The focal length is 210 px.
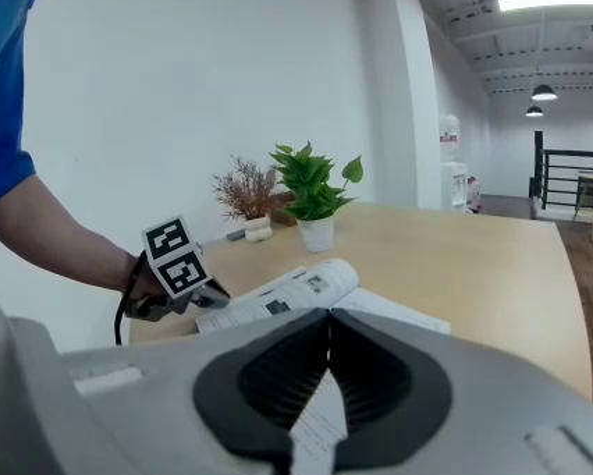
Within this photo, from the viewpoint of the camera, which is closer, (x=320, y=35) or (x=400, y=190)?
(x=320, y=35)

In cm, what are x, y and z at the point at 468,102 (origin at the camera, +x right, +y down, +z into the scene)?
(295.9, -230.4, 242.5)

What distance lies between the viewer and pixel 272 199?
71.0 cm

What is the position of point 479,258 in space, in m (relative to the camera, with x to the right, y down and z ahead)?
(0.404, 0.062, 0.368)

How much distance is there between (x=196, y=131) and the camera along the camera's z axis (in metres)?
0.702

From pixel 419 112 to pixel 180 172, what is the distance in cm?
145.7

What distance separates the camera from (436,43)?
1602mm

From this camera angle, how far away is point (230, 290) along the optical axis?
18.28 inches

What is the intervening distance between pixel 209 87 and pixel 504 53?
5.319m

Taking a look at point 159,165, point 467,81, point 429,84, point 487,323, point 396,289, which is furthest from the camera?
point 467,81

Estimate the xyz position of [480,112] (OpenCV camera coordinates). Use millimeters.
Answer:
(3913, -2609, 2928)

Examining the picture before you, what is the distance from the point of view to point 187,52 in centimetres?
58.1

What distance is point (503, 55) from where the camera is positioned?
1903mm

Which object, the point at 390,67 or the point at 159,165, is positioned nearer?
the point at 159,165

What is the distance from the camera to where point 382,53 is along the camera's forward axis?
102.6cm

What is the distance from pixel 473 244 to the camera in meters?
0.425

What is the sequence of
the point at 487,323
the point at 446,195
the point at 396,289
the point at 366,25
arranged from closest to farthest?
the point at 487,323 → the point at 396,289 → the point at 366,25 → the point at 446,195

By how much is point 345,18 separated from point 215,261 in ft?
5.170

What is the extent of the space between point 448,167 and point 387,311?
1.896 metres

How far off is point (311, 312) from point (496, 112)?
20.021 feet

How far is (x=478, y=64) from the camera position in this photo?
237.9cm

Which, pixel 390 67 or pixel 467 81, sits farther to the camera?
pixel 467 81

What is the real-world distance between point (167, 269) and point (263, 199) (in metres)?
0.460
